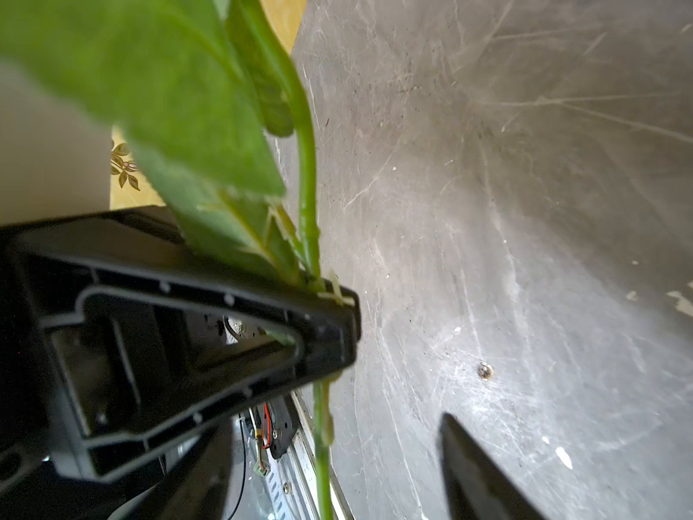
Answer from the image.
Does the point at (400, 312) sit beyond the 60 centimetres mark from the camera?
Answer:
no
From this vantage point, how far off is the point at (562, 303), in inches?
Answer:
It's roughly 7 inches from the lens.
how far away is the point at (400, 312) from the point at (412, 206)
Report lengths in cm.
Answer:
Close to 8 centimetres.
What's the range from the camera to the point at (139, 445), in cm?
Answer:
Roughly 8 centimetres from the viewpoint.
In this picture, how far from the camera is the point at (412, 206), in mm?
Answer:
I'd estimate 249 millimetres.
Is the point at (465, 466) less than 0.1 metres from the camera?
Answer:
yes
